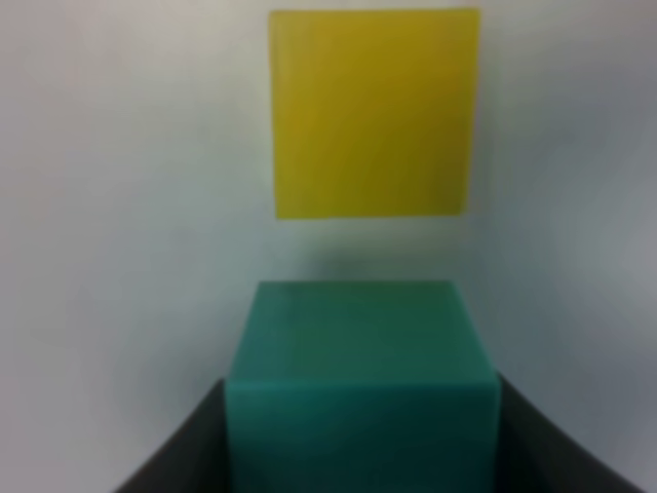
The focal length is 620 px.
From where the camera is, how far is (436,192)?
12.7 cm

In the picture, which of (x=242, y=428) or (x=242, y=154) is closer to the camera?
(x=242, y=428)

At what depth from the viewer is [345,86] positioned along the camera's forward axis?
12.1 cm

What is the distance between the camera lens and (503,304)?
17.9 cm

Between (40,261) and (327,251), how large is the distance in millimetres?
75

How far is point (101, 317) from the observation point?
17.2 cm

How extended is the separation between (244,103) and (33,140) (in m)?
0.053

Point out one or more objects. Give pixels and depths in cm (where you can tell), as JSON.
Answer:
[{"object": "yellow cube", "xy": [374, 114], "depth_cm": 12.2}, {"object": "green cube", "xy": [359, 380]}]

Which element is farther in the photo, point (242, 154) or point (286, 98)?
point (242, 154)

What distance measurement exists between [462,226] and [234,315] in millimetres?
68

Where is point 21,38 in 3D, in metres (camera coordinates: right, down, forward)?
(-0.073, -0.049, 0.149)

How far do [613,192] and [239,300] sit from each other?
10.6cm

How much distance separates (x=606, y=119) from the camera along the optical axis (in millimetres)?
164

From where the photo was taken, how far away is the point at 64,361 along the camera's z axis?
0.175 meters

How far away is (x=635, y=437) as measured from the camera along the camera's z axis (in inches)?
3.53

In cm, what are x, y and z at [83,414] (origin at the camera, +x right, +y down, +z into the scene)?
(-7.1, 4.8, 18.1)

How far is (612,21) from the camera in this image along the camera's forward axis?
0.513ft
